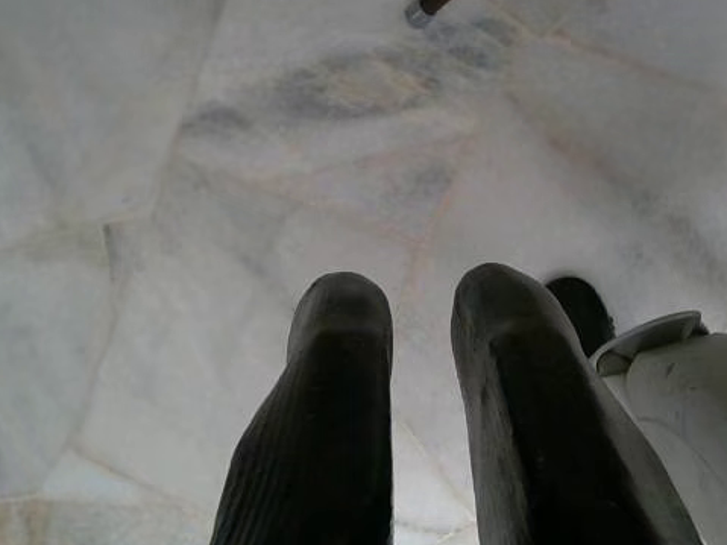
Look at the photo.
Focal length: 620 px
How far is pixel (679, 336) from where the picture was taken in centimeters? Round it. 35
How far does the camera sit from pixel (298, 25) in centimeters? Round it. 69
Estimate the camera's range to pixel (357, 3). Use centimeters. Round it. 67
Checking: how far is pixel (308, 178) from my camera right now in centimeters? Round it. 69
